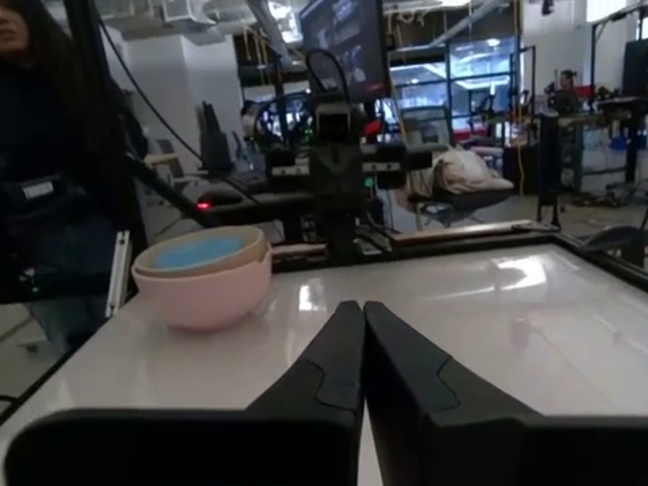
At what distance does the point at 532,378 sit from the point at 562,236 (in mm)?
437

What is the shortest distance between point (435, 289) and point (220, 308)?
0.992ft

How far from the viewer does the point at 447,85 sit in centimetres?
444.4

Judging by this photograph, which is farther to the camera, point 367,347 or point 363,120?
point 363,120

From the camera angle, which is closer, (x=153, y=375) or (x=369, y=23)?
(x=153, y=375)

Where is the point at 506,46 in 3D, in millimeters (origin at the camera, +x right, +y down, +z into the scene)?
(1779, -1912, 4284)

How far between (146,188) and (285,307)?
0.338 metres

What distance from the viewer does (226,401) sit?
16.57 inches

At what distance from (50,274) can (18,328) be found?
7.261 ft

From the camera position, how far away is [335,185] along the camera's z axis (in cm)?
58.1

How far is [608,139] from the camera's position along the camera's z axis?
363.2 centimetres

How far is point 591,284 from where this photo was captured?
1.942ft

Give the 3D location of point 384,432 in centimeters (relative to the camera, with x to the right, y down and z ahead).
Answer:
(1.1, 3.5, 8.2)

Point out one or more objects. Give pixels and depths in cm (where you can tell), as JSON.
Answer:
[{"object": "bright blue bowl", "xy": [201, 250], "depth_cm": 62.1}, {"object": "pale salmon wall", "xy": [207, 297], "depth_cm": 52.7}, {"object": "person", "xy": [18, 150]}]

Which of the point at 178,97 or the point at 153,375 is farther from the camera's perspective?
the point at 178,97

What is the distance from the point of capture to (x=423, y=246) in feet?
2.601

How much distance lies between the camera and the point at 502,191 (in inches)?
87.88

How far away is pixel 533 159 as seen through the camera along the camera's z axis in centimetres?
327.3
